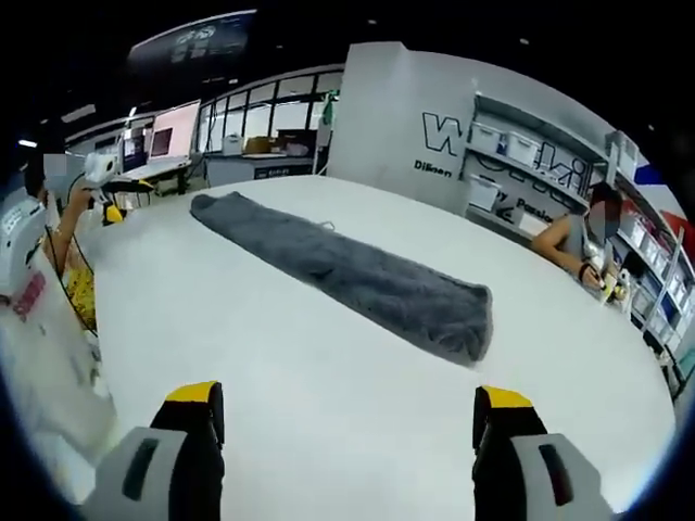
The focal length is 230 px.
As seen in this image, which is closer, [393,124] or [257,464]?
[257,464]

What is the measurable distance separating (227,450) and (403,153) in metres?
3.057

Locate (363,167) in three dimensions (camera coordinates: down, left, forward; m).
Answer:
(-1.448, -0.182, 2.764)

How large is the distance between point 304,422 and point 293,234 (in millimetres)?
331

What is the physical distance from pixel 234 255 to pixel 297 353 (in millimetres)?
230

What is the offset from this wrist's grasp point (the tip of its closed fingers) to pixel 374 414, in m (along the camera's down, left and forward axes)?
(0.065, -0.010, 0.047)

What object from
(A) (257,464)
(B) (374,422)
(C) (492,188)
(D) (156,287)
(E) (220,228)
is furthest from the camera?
(C) (492,188)

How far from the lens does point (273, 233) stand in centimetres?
40.7

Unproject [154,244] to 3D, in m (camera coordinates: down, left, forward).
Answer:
(-0.069, 0.407, 0.346)

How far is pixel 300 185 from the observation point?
92.1 centimetres

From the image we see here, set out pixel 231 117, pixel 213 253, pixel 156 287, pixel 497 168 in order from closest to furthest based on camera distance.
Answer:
pixel 156 287 < pixel 213 253 < pixel 497 168 < pixel 231 117

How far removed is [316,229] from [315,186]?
570 millimetres

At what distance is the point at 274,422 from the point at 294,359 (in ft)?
0.233

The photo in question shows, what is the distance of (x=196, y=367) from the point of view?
0.175m

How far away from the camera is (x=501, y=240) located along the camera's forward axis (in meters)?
0.758

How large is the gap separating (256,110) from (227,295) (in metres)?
5.299

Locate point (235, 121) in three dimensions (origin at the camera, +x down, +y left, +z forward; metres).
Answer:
(-3.733, 2.722, 3.992)

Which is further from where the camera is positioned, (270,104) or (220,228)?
(270,104)

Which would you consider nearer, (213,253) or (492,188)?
(213,253)

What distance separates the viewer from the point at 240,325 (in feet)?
0.772

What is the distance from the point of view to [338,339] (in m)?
0.246

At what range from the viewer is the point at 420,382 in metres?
0.209

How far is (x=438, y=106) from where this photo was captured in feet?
6.856

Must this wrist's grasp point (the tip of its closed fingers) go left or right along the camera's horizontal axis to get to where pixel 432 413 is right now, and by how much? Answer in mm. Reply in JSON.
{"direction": "right", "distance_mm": 68}

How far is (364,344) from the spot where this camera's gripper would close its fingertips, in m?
0.118

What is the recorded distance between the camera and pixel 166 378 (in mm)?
152

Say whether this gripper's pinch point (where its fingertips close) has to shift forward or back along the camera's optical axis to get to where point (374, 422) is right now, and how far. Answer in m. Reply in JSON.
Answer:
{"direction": "forward", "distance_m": 0.039}
